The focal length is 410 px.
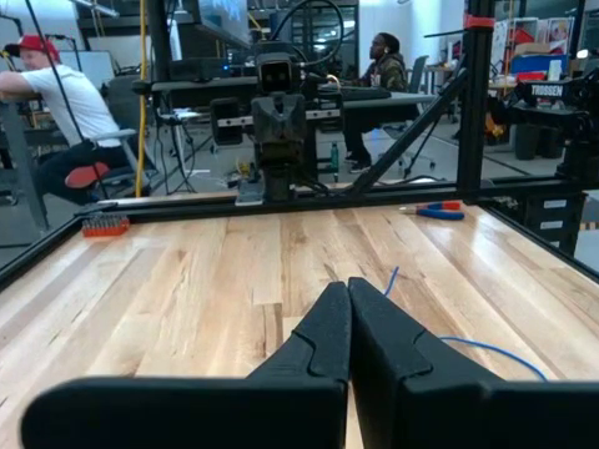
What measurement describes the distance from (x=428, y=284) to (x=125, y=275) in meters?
0.411

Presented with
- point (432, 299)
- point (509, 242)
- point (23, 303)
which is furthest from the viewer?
point (509, 242)

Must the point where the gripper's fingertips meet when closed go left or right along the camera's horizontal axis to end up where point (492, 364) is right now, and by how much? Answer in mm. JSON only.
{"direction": "right", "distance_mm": 162}

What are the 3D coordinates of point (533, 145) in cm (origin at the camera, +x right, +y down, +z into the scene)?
(215.8, -73.1, 363.7)

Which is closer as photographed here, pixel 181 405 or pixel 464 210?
pixel 181 405

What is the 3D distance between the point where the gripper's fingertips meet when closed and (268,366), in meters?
0.053

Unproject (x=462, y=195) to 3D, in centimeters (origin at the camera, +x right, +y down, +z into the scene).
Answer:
(31.8, -5.7, 77.7)

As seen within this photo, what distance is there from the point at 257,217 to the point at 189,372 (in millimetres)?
404

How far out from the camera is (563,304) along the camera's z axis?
43.4 centimetres

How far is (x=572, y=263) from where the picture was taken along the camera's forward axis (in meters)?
0.521

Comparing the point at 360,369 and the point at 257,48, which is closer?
the point at 360,369

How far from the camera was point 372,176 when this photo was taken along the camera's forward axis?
0.772 m

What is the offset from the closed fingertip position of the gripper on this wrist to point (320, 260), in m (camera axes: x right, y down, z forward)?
(0.016, 0.030, 0.464)

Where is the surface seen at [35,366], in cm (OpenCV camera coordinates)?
(-25.9, 13.9, 40.1)

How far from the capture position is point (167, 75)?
1089 mm

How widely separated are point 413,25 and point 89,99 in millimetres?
3504

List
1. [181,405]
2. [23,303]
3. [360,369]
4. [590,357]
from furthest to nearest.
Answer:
[23,303], [590,357], [360,369], [181,405]

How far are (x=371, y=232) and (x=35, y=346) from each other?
0.471m

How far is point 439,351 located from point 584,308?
1.528 ft

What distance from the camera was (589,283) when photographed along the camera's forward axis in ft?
1.546

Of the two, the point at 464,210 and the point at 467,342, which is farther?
the point at 464,210

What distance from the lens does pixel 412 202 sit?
77.8cm

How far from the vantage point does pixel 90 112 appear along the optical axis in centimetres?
235.1

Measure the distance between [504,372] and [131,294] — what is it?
43.2cm

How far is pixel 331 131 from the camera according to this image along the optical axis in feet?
1.990

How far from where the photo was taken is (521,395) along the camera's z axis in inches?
1.32

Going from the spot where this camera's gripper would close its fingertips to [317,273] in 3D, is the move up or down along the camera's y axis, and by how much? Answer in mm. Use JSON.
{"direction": "down", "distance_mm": 45}
